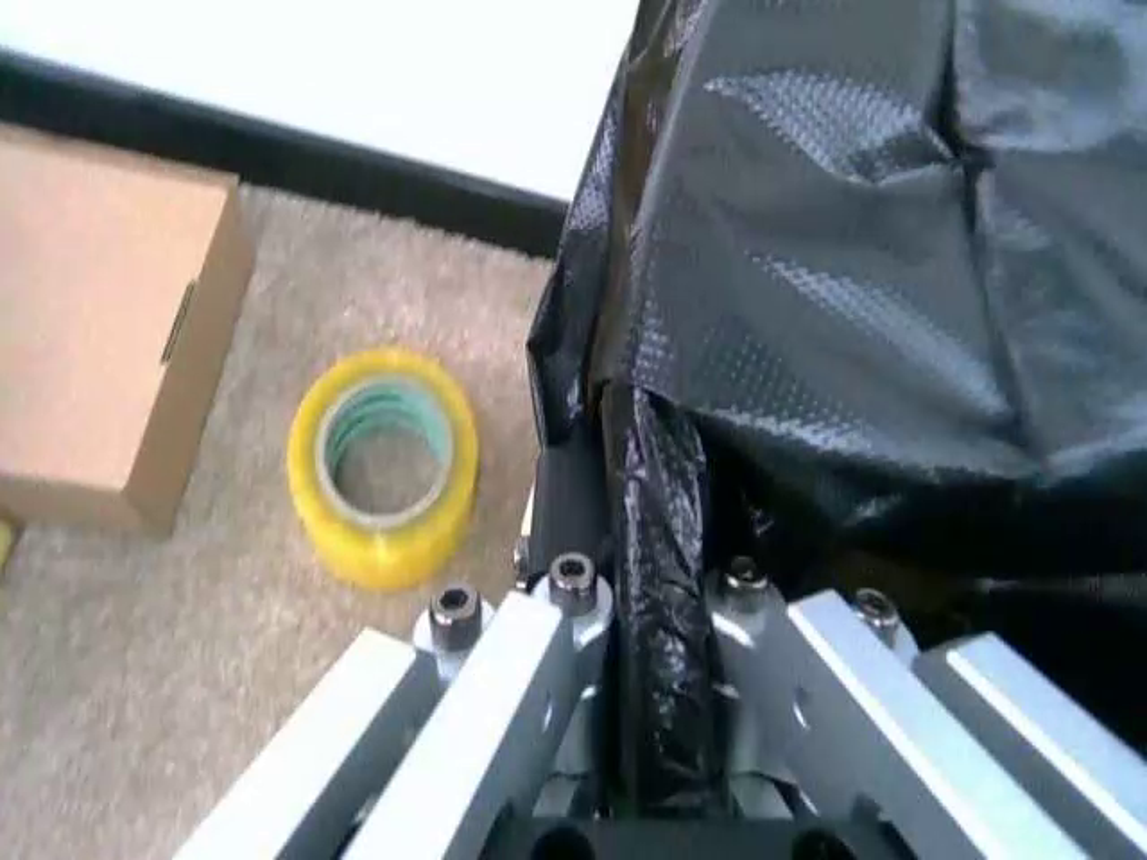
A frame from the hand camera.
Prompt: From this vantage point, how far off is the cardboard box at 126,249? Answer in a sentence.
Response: Measured from the camera, the cardboard box at 126,249 is 38.1 cm away.

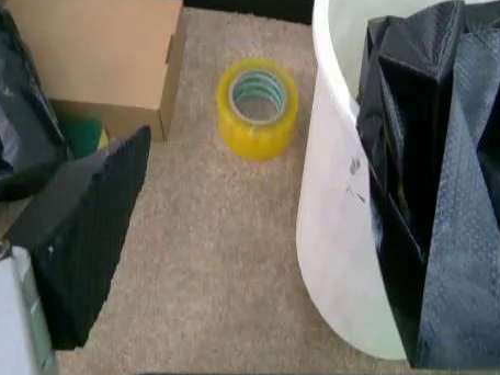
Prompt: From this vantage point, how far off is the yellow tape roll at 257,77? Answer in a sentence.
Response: Measured from the camera, the yellow tape roll at 257,77 is 56.2 cm away.

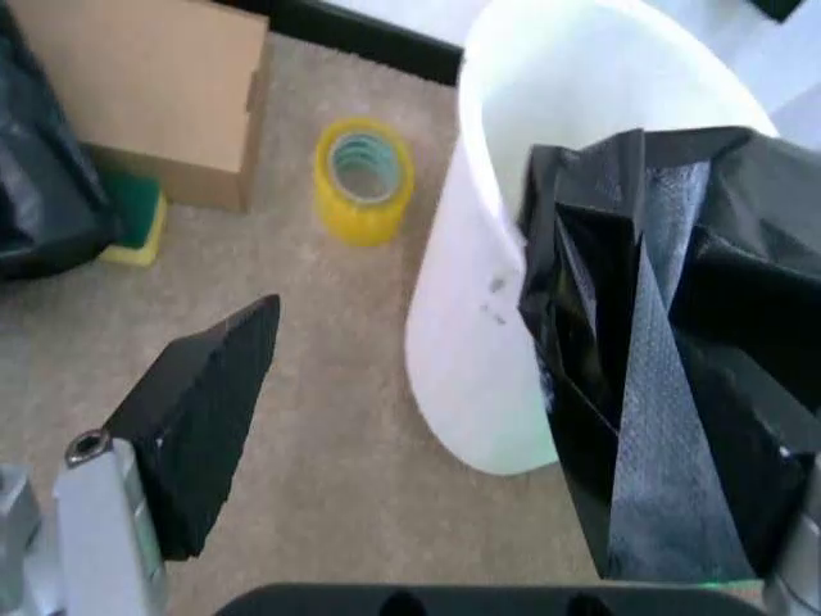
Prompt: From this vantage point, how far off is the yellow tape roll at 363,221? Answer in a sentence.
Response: Measured from the camera, the yellow tape roll at 363,221 is 48.8 cm away.

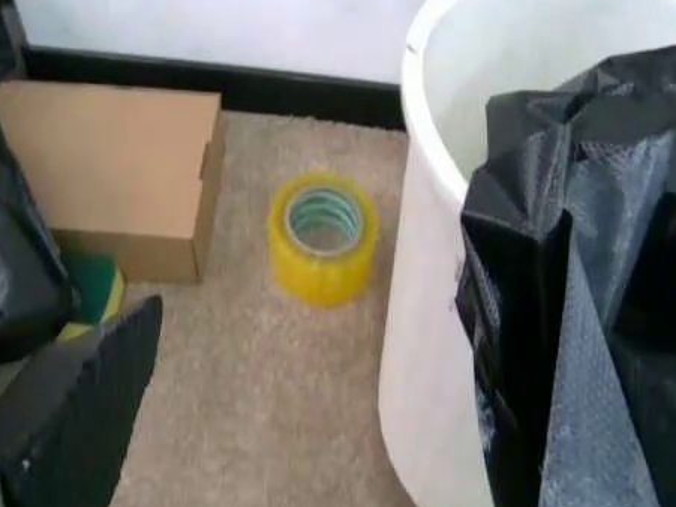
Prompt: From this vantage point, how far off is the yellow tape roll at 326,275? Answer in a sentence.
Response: Measured from the camera, the yellow tape roll at 326,275 is 51.6 cm away.

